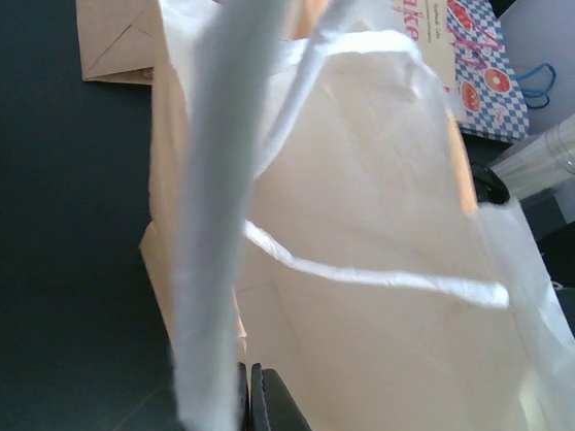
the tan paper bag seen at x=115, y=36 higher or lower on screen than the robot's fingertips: Higher.
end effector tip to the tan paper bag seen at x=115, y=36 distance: 43.8 centimeters.
